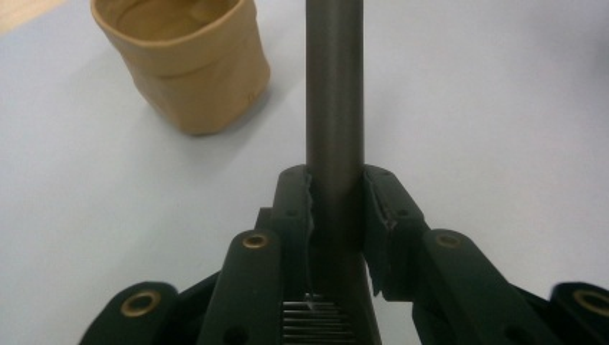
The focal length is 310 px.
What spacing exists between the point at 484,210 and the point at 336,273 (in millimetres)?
159

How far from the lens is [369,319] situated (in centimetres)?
8.1

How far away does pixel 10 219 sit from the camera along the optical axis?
6.77 inches

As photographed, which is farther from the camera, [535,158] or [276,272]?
[535,158]

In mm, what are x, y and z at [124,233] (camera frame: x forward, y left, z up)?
(174, 101, -34)

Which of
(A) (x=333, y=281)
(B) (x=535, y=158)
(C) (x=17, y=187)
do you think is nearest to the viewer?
(A) (x=333, y=281)

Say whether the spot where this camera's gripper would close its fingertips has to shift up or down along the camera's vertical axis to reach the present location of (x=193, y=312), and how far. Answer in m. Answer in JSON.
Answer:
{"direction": "down", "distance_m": 0.022}

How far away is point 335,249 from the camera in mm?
84

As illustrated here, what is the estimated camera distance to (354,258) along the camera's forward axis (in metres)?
0.084

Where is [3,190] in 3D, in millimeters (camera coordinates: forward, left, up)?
(178, 174, -10)

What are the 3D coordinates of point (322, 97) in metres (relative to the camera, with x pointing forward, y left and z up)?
(0.077, -0.004, 0.019)

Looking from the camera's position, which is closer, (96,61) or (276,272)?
(276,272)

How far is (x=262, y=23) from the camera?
261 millimetres

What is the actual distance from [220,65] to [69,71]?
0.455 feet

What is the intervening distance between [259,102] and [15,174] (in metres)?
0.153

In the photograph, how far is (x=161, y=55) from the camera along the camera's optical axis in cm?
14.1

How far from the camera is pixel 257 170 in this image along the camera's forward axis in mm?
199

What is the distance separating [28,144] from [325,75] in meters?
0.212

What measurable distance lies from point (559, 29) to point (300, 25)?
9.65 inches

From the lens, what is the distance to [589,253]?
0.192m

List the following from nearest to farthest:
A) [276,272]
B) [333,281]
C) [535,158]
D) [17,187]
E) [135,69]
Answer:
[276,272]
[333,281]
[135,69]
[17,187]
[535,158]

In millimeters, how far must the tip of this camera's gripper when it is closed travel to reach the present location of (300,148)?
99

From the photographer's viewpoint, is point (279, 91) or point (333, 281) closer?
point (333, 281)

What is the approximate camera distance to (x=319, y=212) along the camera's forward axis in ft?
0.272

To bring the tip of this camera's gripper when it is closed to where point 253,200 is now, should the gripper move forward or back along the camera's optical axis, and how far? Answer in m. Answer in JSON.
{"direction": "forward", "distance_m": 0.076}

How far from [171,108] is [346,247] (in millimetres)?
139

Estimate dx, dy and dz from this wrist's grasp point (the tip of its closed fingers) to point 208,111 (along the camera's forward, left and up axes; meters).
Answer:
(0.069, 0.066, 0.043)
